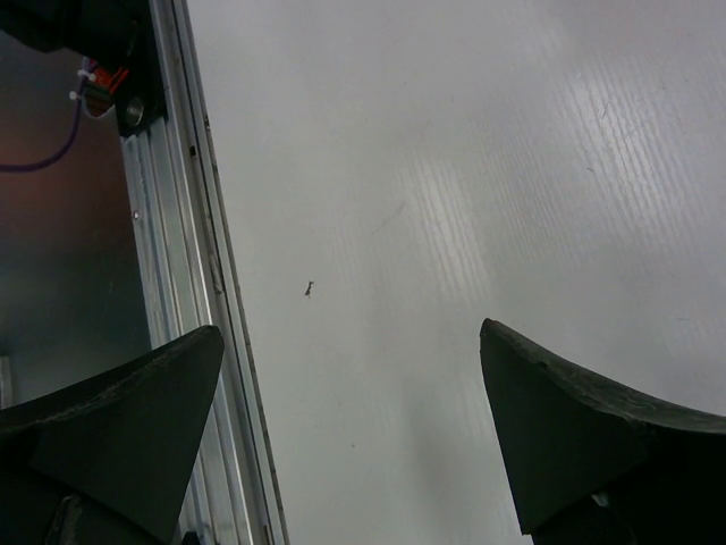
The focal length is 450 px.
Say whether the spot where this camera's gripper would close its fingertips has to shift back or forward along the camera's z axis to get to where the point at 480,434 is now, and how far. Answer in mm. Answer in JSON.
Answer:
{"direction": "forward", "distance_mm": 112}

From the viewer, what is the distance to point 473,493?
26.2cm

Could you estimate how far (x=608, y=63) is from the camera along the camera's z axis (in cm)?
23.2

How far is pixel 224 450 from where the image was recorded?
374 mm

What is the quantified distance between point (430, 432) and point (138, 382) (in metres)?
0.216

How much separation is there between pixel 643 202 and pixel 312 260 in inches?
8.34

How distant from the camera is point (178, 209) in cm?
42.1

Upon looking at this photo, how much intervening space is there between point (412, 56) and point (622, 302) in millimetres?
200

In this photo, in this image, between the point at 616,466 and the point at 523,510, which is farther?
the point at 523,510

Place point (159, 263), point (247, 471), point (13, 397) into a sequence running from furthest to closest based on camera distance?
point (13, 397), point (159, 263), point (247, 471)

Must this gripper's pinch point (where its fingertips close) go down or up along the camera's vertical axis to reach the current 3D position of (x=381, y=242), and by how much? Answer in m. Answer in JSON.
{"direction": "up", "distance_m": 0.042}

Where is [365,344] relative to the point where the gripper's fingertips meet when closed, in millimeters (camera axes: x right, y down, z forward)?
(5, 27, 156)

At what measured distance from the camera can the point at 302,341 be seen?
336 mm

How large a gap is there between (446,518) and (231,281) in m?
0.243

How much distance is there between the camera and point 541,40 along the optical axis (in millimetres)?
251

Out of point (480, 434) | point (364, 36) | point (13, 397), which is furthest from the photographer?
point (13, 397)

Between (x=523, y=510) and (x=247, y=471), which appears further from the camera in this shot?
(x=247, y=471)

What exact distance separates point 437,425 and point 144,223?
349mm

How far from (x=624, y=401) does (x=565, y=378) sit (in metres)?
0.013

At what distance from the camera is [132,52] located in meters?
0.451

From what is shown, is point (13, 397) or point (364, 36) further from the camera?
point (13, 397)

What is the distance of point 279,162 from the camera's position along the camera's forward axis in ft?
1.166

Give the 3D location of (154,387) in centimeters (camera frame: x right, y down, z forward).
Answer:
(-4.8, 2.6, 10.2)

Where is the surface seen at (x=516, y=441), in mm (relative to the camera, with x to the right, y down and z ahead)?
(39, 42, 114)

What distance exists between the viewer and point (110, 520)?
3.32 inches

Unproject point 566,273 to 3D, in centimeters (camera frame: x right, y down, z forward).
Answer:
(10.8, -0.2, 23.9)

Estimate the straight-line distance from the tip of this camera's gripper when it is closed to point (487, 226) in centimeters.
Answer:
14.6
